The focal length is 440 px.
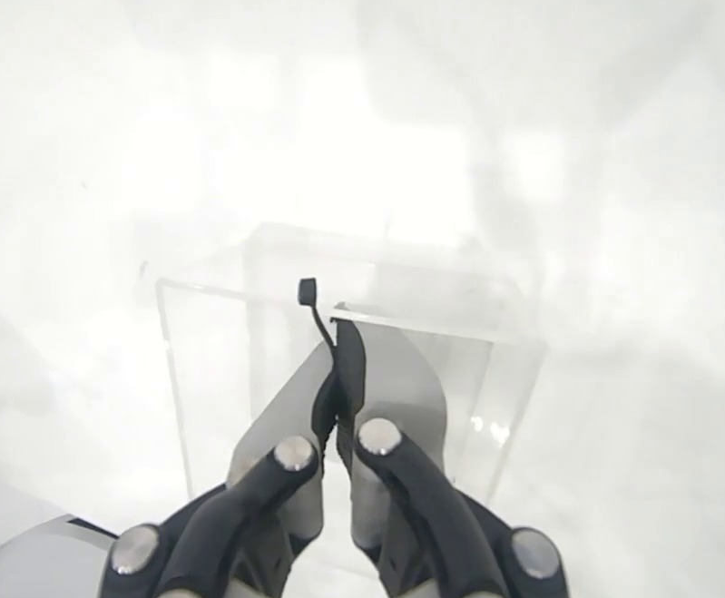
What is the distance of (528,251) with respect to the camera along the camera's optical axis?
0.391 feet

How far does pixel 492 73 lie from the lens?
0.353ft

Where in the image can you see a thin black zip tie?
(309,291)

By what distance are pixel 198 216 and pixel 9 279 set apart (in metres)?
0.10

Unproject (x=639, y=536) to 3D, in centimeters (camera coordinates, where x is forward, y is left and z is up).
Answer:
(14.1, -10.0, -8.6)

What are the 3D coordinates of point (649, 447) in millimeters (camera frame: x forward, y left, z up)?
(130, -93, -49)

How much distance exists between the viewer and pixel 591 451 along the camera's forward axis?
135 millimetres

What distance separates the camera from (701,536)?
0.14 m

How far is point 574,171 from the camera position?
0.11m

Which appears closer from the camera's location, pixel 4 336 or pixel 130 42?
pixel 130 42

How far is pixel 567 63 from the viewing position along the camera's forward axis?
0.341ft

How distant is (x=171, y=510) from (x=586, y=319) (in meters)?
0.21

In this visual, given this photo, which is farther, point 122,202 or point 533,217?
point 122,202

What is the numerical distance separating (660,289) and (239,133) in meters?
0.13

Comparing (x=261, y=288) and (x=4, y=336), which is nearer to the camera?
(x=261, y=288)

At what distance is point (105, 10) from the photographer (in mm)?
122

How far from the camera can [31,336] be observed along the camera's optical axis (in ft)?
0.59

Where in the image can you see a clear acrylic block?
[485,378]

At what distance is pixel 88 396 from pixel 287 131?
0.509ft
